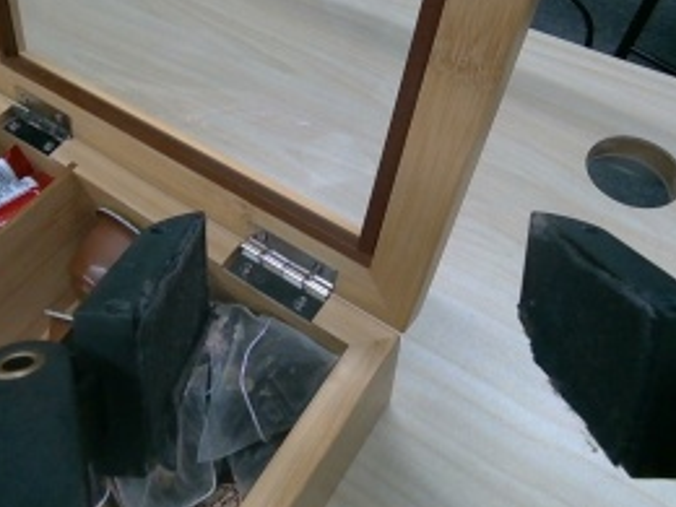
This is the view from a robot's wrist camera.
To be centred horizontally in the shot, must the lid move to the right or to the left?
Right.
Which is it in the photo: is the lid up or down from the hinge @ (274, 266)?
Up.
